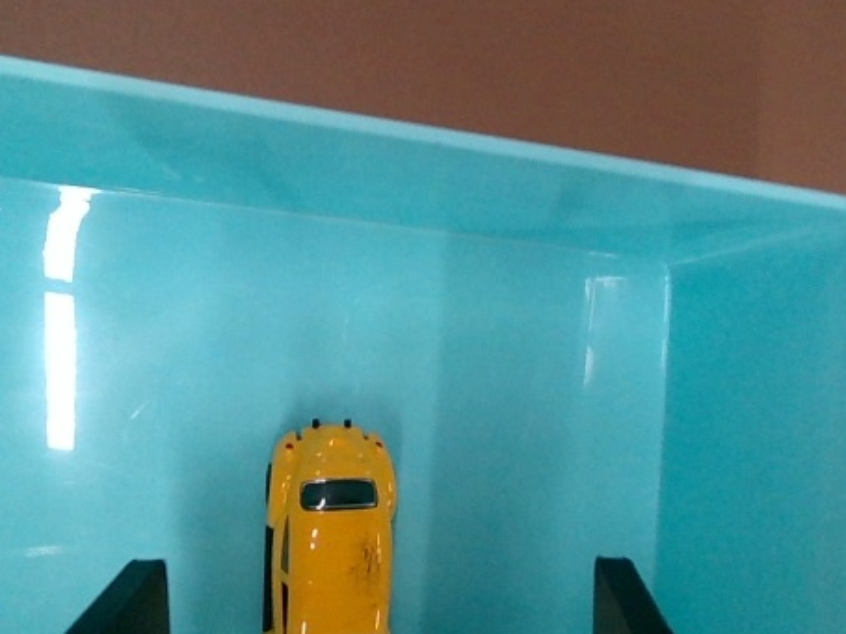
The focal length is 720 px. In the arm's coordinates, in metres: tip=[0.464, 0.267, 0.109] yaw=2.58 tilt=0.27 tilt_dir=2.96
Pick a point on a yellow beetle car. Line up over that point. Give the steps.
Yellow beetle car: at (330, 478)
Where the gripper would land: (339, 488)
Gap right in the picture ≈ -0.003 m
Gap up in the picture ≈ 0.003 m
Picture right, in the arm's axes = (cos(yaw), sin(yaw)) = (cos(2.58), sin(2.58)) = (-0.846, 0.533)
Picture up, in the arm's axes = (-sin(yaw), cos(yaw)) = (-0.533, -0.846)
Move = gap right * picture right + gap up * picture up = -0.003 * (-0.846, 0.533) + 0.003 * (-0.533, -0.846) = (0.001, -0.004) m
Target = tip + move = (0.464, 0.267) + (0.001, -0.004) = (0.465, 0.263) m
Length of the move = sqrt(0.001^2 + (-0.004)^2) = 0.004 m
Lined up before moving (within 0.02 m)? 0.004 < 0.02, so yes
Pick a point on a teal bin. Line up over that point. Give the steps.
Teal bin: at (101, 281)
Where the gripper would land: (339, 488)
Gap right in the picture ≈ -0.081 m
Gap up in the picture ≈ 0.072 m
Picture right, in the arm's axes = (cos(yaw), sin(yaw)) = (cos(2.58), sin(2.58)) = (-0.846, 0.533)
Picture up, in the arm's axes = (-sin(yaw), cos(yaw)) = (-0.533, -0.846)
Move = gap right * picture right + gap up * picture up = -0.081 * (-0.846, 0.533) + 0.072 * (-0.533, -0.846) = (0.030, -0.104) m
Target = tip + move = (0.464, 0.267) + (0.030, -0.104) = (0.494, 0.163) m
Length of the move = sqrt(0.030^2 + (-0.104)^2) = 0.108 m
Lined up before moving (within 0.02 m)? 0.108 >= 0.02, so no
